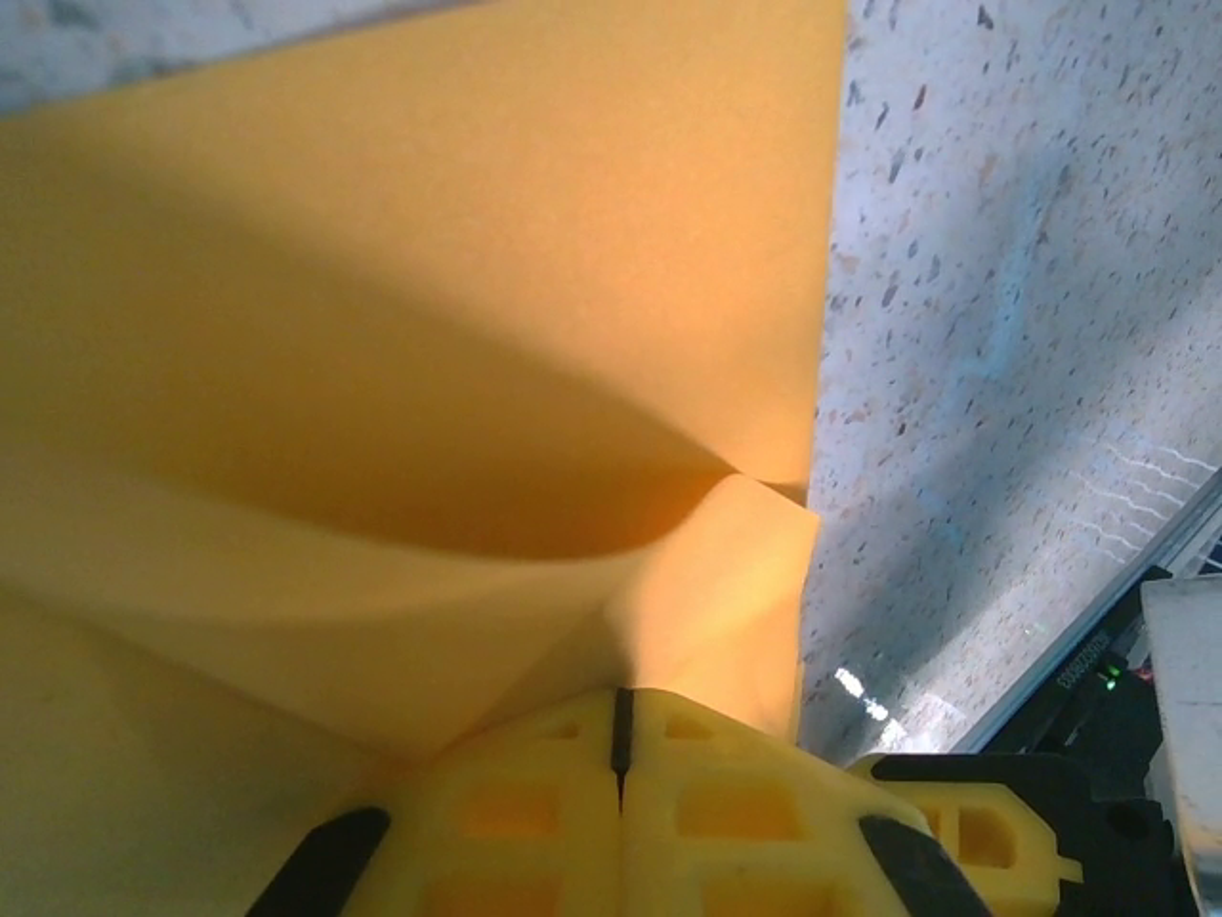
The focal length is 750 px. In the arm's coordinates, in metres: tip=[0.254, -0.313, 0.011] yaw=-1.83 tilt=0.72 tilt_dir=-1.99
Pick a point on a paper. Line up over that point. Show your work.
Paper: at (422, 287)
Spot straight below the gripper: (609, 719)
Gap right in the image ≈ -0.016 m
Gap up in the image ≈ 0.062 m
Image right, in the arm's axes = (cos(yaw), sin(yaw)) = (cos(-1.83), sin(-1.83)) = (-0.256, -0.967)
Image up, in the arm's axes = (-sin(yaw), cos(yaw)) = (0.967, -0.256)
Move = gap right · image right + gap up · image up = -0.016 · (-0.256, -0.967) + 0.062 · (0.967, -0.256) = (0.064, 0.000) m
New position = tip + move = (0.254, -0.313) + (0.064, 0.000) = (0.318, -0.313) m
Length of the move = √(0.064² + 0.000²) = 0.064 m
Lined up before moving (within 0.02 m)? 0.064 ≥ 0.02, so no
